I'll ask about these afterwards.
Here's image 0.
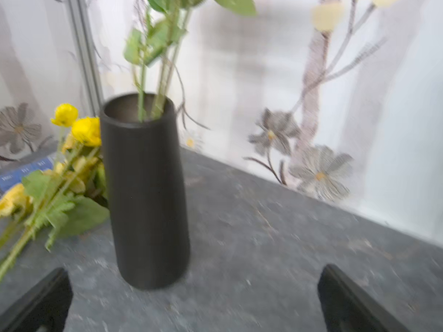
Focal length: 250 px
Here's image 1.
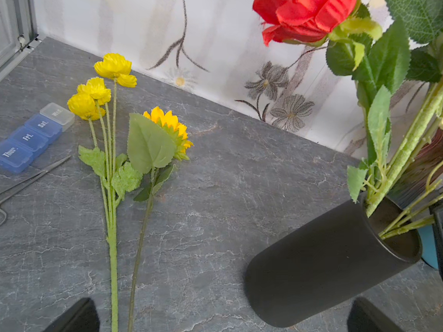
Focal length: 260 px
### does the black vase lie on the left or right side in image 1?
Right.

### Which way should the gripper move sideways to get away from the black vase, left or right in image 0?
Right.

